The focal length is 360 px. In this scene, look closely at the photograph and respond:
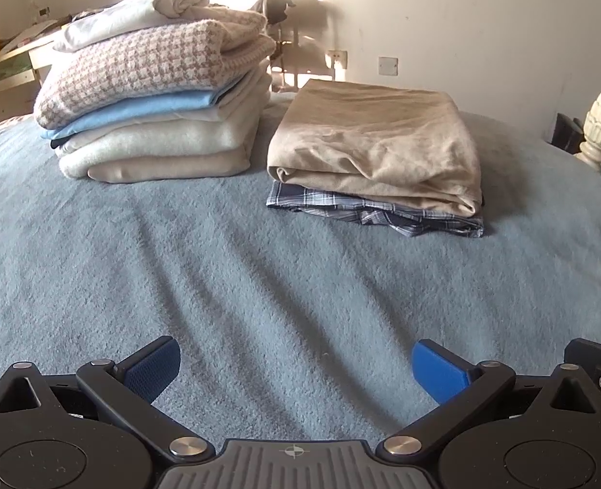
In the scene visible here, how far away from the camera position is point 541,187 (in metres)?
0.44

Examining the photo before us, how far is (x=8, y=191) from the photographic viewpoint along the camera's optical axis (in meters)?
0.47

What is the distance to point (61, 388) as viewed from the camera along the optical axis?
76 millimetres

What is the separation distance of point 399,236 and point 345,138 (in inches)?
4.76

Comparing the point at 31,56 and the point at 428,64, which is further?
the point at 428,64

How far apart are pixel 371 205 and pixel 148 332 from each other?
0.832 ft

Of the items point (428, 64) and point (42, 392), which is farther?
point (428, 64)

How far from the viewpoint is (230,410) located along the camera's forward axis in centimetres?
25.0

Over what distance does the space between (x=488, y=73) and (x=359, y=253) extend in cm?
152.3

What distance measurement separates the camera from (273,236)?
378 mm

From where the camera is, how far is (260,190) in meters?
0.44

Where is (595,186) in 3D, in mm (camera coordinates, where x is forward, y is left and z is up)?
(450, -491, 101)

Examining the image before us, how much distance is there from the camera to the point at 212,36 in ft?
1.06

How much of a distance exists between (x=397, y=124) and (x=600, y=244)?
1.031ft

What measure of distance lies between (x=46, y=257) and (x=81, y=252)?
54 mm

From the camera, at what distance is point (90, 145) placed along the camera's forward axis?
42.4cm

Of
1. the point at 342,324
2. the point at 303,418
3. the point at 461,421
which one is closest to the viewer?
the point at 461,421

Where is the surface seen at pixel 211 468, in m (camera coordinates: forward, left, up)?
(0.054, 0.016, -0.039)

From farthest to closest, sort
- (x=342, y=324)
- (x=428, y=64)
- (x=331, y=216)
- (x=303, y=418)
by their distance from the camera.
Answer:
1. (x=428, y=64)
2. (x=331, y=216)
3. (x=342, y=324)
4. (x=303, y=418)

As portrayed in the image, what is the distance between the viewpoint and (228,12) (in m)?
0.43

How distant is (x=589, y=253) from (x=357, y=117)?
13.39 inches

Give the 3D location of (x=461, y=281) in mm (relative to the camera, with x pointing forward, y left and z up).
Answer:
(324, -155, -35)

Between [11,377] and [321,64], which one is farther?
[321,64]
